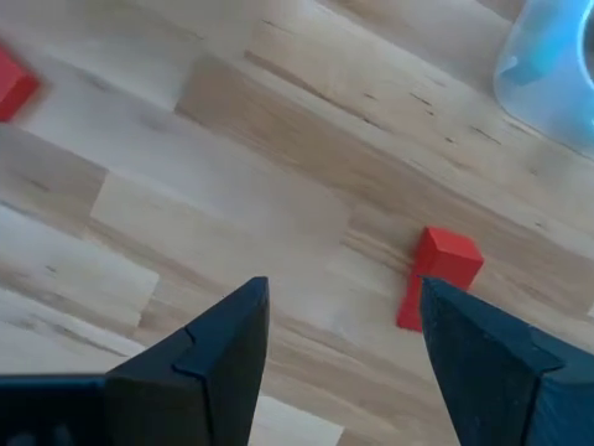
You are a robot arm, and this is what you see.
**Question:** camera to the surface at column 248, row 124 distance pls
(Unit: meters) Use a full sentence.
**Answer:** The depth of the surface at column 248, row 124 is 0.234 m.

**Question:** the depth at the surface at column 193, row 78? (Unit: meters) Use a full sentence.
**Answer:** The camera sees the surface at column 193, row 78 at a depth of 0.230 m.

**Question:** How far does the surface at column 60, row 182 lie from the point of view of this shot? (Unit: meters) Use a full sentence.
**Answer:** The depth of the surface at column 60, row 182 is 0.233 m.

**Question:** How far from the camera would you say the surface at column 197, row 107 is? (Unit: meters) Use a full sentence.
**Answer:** Looking through the camera, the surface at column 197, row 107 is about 0.232 m away.

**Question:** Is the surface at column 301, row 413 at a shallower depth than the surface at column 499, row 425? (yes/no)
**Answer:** No.

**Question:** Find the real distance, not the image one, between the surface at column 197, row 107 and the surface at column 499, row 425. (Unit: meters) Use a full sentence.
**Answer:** The surface at column 499, row 425 lies at a distance from the surface at column 197, row 107 of about 0.213 m.

